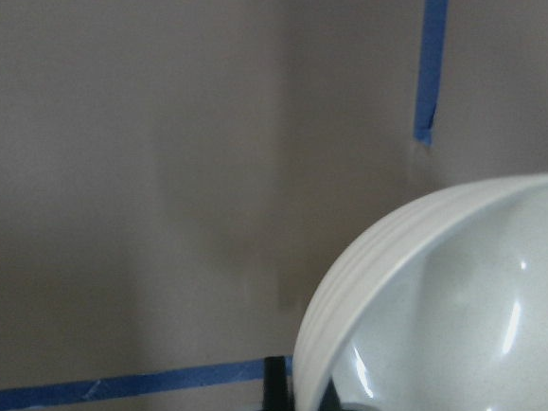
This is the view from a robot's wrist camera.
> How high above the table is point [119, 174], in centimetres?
0.0 cm
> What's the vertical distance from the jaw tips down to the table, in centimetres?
3.3 cm
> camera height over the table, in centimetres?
16.7 cm
